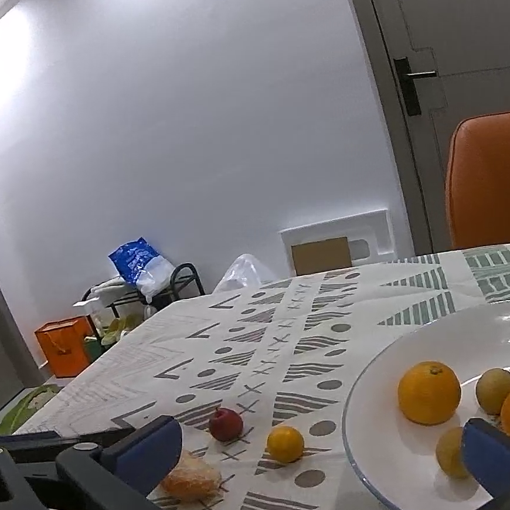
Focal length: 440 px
The physical width of the small round orange fruit seen at (428,390) comes out to 3.8 cm.
The nearer to the camera, of the small red fruit seen at (226,427) and the small round orange fruit seen at (428,390), is the small round orange fruit.
